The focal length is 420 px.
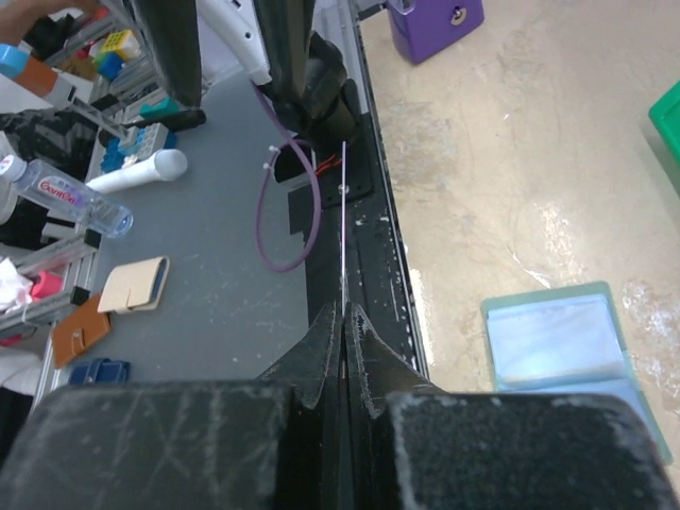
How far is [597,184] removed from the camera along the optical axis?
1.265ft

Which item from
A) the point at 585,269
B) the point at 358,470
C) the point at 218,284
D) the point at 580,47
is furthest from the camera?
the point at 218,284

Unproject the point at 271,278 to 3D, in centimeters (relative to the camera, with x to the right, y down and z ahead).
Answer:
(-9.3, 2.1, 50.7)

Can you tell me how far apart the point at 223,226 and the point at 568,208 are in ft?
1.398

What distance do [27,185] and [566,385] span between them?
0.672m

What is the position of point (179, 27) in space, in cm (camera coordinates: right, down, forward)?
(-4.8, -6.7, 11.8)

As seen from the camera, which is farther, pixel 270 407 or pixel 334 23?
pixel 334 23

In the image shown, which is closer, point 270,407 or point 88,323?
point 270,407

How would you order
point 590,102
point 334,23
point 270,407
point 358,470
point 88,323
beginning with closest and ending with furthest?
point 270,407 → point 358,470 → point 590,102 → point 88,323 → point 334,23

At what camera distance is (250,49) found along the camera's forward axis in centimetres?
39.8

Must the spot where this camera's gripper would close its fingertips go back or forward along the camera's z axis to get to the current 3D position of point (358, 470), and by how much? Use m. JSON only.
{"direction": "back", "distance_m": 0.090}

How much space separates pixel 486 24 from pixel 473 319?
38.1 centimetres

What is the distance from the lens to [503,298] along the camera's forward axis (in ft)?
1.251

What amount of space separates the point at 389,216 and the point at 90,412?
449 millimetres

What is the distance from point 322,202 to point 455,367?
250mm

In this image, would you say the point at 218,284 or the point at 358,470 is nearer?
the point at 358,470

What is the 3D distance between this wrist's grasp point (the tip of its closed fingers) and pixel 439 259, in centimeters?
29.4

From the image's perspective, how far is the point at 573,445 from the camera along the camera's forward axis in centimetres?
3.1

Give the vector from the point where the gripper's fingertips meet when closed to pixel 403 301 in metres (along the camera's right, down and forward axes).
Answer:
(0.057, 0.022, 0.276)

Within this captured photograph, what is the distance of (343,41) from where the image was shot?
2.053 feet

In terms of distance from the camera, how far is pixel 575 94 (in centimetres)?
43.1

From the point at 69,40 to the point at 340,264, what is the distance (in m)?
1.347

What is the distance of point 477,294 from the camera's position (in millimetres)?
396

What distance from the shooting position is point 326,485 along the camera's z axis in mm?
64

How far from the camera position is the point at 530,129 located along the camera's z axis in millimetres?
438

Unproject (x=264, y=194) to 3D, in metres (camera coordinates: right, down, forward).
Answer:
(-0.115, -0.091, 0.570)

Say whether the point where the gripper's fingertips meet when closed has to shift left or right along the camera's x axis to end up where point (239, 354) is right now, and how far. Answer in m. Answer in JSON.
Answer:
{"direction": "left", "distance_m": 0.125}
